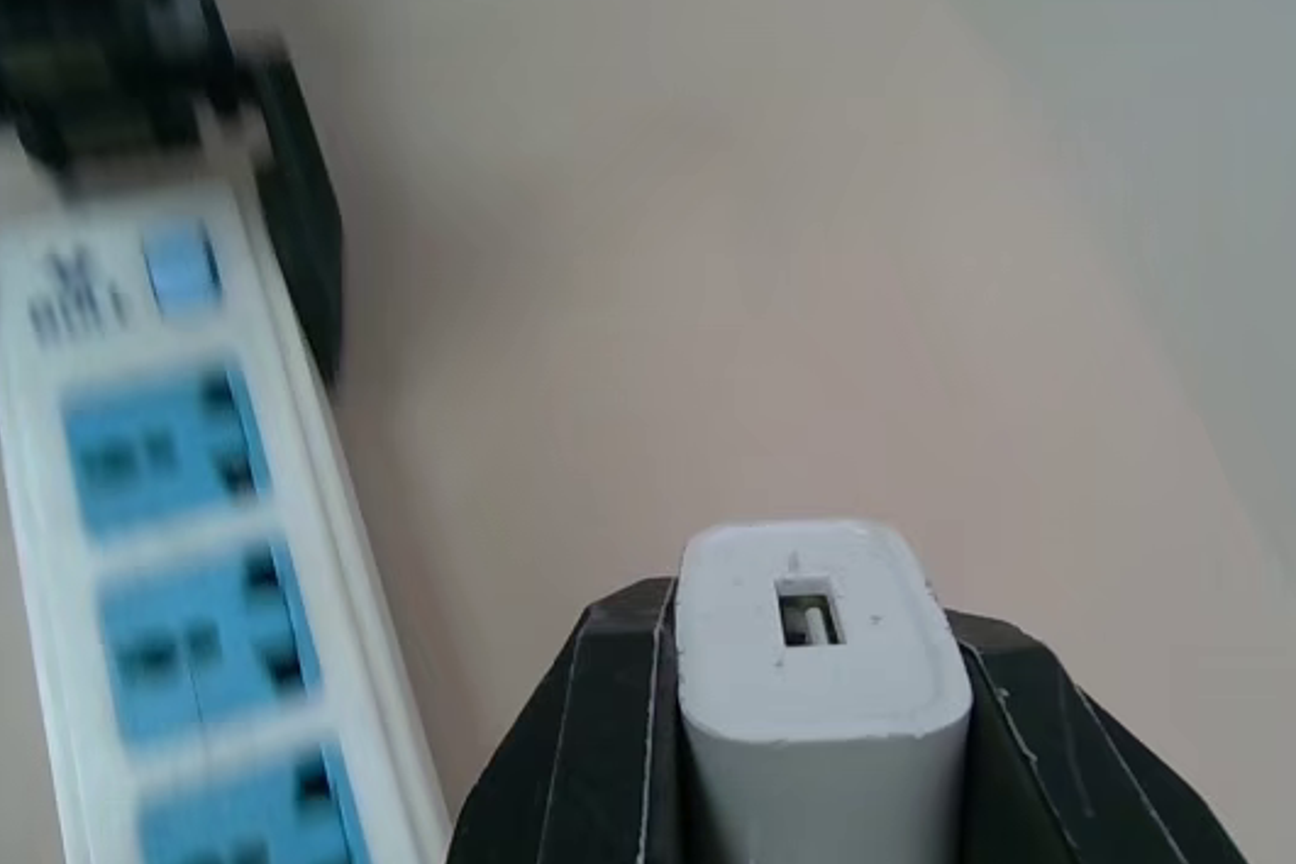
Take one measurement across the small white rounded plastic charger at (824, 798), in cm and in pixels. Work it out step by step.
Actual span ≈ 2.0 cm
Edge pixels: (694, 800), (960, 796)
Span in the image = √((960 - 694)² + (800 - 796)²) = 266 px
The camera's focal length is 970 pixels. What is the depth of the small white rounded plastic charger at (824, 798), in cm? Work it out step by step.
Depth = focal length · actual span / span in the image = 970 · 2.0 / 266 = 7.3 cm
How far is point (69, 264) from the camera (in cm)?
20.9
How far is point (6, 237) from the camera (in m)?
0.210
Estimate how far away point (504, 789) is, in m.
0.064
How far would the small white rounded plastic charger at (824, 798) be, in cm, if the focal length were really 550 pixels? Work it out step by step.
Depth = focal length · actual span / span in the image = 550 · 2.0 / 266 = 4.1 cm
